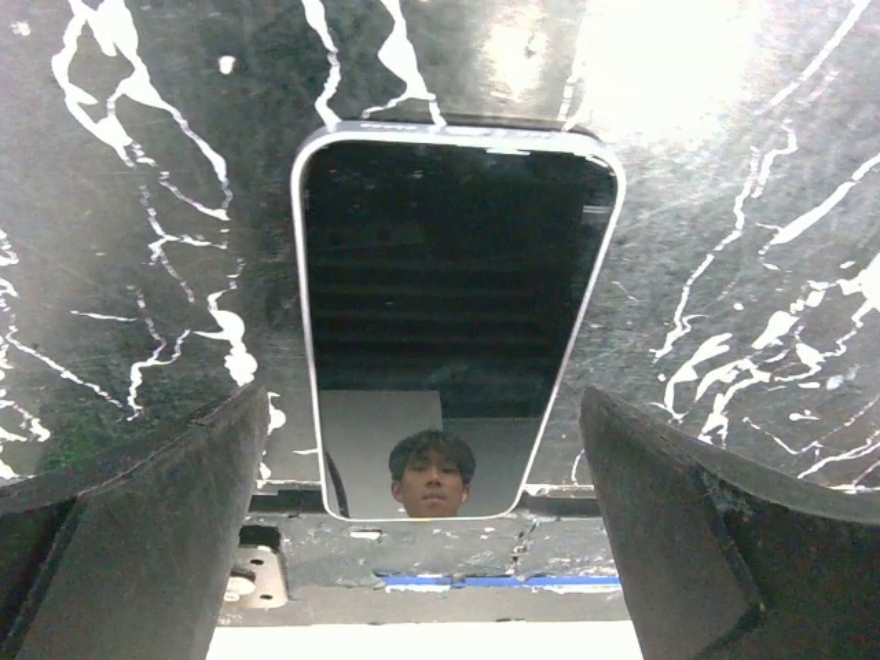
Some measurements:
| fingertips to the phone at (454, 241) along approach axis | 0.6 in |
